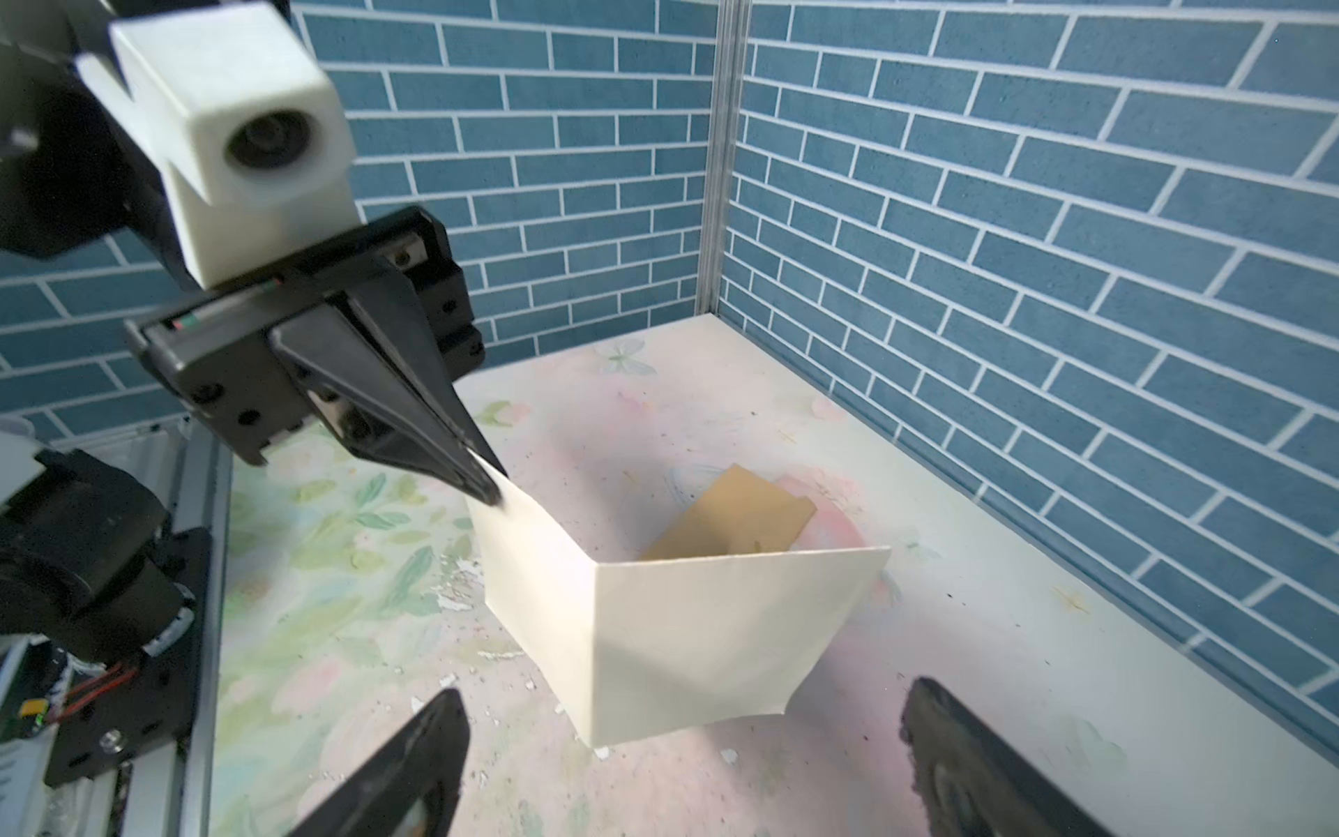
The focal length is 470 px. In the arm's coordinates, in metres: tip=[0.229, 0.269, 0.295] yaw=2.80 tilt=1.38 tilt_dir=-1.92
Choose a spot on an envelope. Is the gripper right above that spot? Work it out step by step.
Envelope: at (740, 514)
Spot straight below the gripper: below the image
Gap right in the image ≈ 0.089 m
Gap up in the image ≈ 0.319 m
Image right, in the arm's axes = (cos(yaw), sin(yaw)) = (cos(2.80), sin(2.80)) = (-0.942, 0.335)
Image up, in the arm's axes = (-sin(yaw), cos(yaw)) = (-0.335, -0.942)
Move = gap right × image right + gap up × image up = 0.089 × (-0.942, 0.335) + 0.319 × (-0.335, -0.942) = (-0.191, -0.271) m
New position = tip + move = (0.229, 0.269) + (-0.191, -0.271) = (0.038, -0.002) m
Length of the move = √((-0.191)² + (-0.271)²) = 0.332 m
Lined up (within 0.02 m)? 0.332 ≥ 0.02, so no
